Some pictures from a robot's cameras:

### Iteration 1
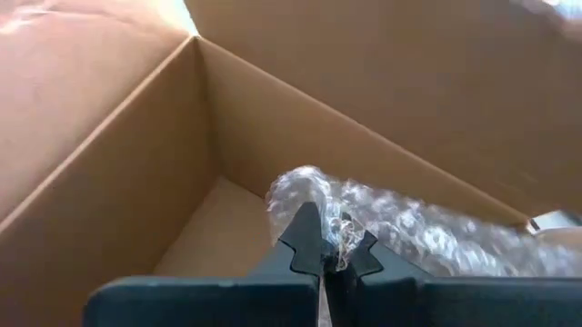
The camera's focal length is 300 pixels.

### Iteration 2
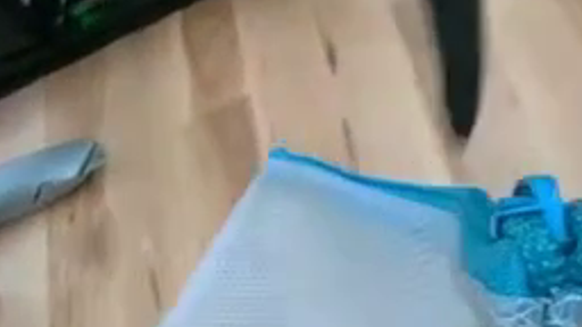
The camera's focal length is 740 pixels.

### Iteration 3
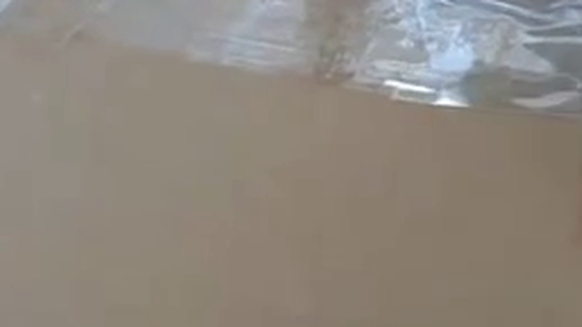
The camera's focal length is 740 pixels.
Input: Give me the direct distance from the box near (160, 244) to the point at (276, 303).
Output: 1.0 inches
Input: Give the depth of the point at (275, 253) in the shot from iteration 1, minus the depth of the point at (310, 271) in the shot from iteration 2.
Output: -10.9 inches
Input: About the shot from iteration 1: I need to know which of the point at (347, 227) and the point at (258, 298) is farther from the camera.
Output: the point at (347, 227)
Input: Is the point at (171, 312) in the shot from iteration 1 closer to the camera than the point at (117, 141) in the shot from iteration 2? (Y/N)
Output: Y
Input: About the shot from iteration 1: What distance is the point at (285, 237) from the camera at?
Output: 2.9 inches
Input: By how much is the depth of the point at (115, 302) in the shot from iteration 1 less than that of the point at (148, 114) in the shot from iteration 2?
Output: 16.6 inches
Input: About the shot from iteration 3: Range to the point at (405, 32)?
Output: 6.8 inches
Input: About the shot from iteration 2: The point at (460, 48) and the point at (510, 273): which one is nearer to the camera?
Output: the point at (510, 273)
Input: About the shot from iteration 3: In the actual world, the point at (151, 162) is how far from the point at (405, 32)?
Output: 2.5 inches
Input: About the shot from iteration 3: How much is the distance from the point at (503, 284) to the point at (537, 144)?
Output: 1.4 inches
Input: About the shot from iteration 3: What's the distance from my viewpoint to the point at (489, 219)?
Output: 5.1 inches
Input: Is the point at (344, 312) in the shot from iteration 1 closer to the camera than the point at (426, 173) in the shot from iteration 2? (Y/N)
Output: Y
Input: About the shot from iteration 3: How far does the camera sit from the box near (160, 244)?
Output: 5.5 inches
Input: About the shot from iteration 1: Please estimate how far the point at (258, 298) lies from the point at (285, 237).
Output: 1.6 inches
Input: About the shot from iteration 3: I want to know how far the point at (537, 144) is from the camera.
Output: 5.6 inches
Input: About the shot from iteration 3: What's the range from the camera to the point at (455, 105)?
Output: 6.0 inches
